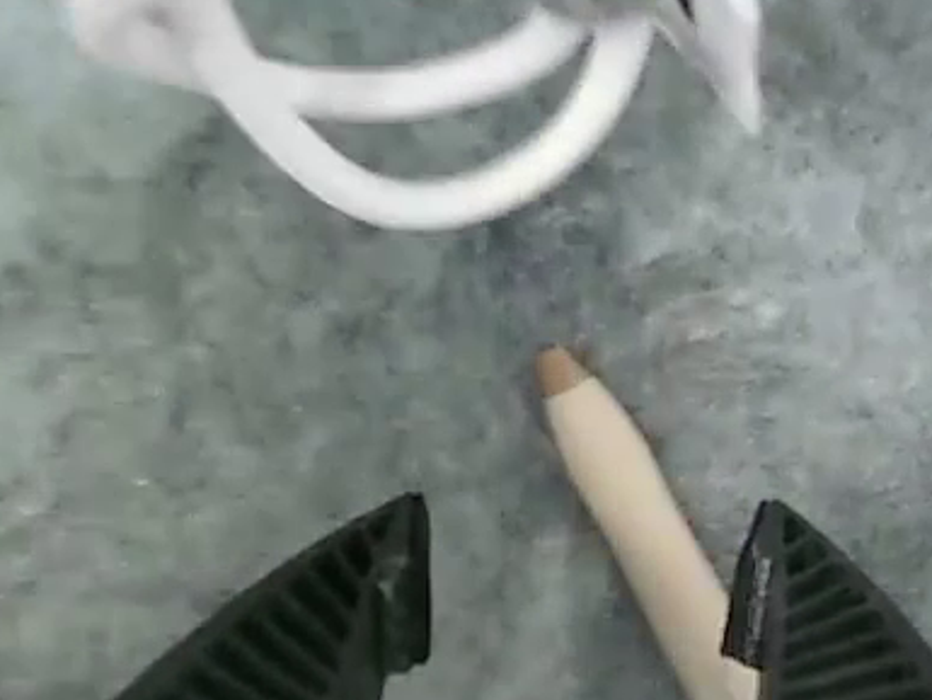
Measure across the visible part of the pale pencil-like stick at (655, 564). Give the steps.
Physical size ≈ 1.1 cm
Edge pixels: (626, 580), (696, 543)
Apparent size = √((696 - 626)² + (580 - 543)²) = 79 px
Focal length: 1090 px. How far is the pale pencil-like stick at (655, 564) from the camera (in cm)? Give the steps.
Distance = focal length × physical size / apparent size = 1090 × 1.1 / 79 = 15.2 cm
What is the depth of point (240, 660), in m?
0.101
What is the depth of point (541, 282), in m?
0.154
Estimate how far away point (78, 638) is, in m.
0.153
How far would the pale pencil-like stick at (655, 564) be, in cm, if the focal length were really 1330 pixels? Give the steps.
Distance = focal length × physical size / apparent size = 1330 × 1.1 / 79 = 18.5 cm
